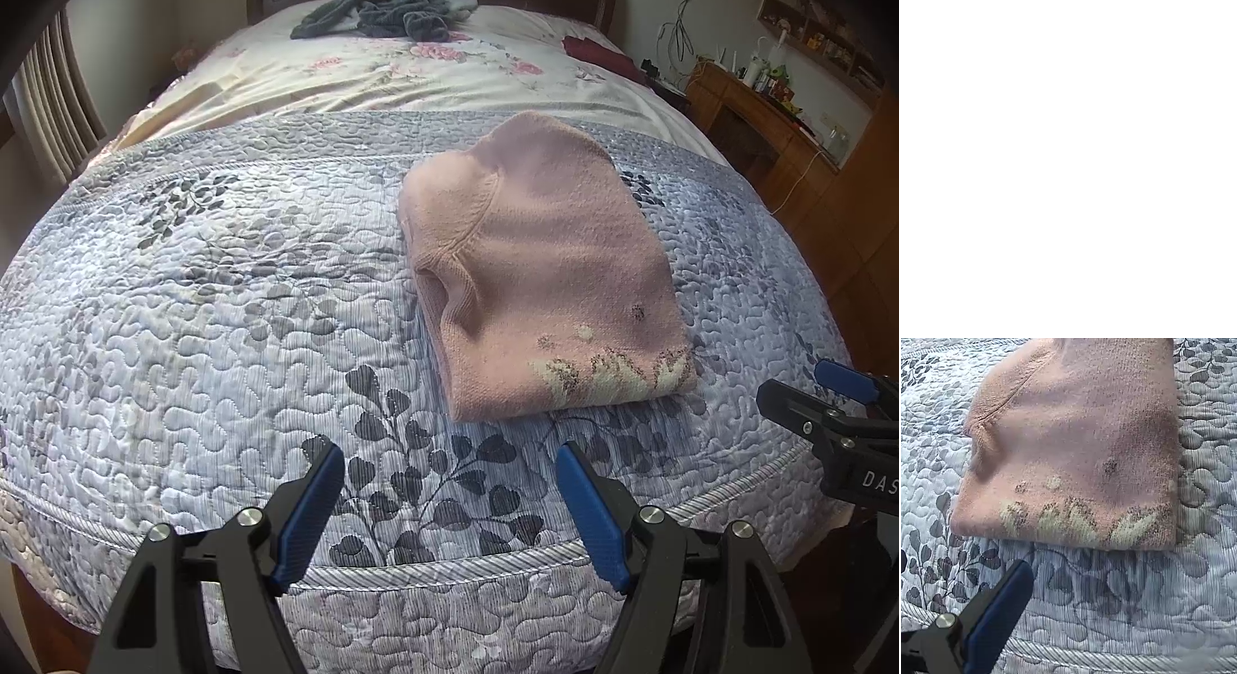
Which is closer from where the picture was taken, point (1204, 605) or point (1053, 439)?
point (1204, 605)

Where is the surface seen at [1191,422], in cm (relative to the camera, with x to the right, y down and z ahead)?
(13.1, -9.2, 27.4)

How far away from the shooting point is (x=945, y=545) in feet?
0.97

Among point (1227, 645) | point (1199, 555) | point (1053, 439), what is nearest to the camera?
point (1227, 645)

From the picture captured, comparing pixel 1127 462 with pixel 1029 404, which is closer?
pixel 1127 462

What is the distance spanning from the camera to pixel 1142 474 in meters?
0.22

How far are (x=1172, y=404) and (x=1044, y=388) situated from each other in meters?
0.14

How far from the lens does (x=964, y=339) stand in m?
0.52

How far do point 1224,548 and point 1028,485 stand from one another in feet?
0.61

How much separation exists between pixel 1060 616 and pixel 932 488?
0.748 feet

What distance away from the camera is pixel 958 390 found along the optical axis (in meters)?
0.42

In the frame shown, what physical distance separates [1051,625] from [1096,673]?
5.8 cm

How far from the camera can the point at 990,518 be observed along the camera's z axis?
9.80 inches

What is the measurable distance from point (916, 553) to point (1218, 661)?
1.090 feet

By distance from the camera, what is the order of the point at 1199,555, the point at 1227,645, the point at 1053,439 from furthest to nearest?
1. the point at 1053,439
2. the point at 1199,555
3. the point at 1227,645

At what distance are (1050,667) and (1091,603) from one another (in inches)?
2.85

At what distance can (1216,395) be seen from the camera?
0.28 m

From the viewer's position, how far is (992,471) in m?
0.28

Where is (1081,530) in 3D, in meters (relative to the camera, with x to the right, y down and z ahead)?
(0.010, 0.020, 0.229)

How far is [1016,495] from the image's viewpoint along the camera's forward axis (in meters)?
0.26

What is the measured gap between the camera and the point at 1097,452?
24.0 cm

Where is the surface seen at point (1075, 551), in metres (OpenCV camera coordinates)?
(0.005, 0.042, 0.258)

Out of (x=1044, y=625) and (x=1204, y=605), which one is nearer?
(x=1204, y=605)
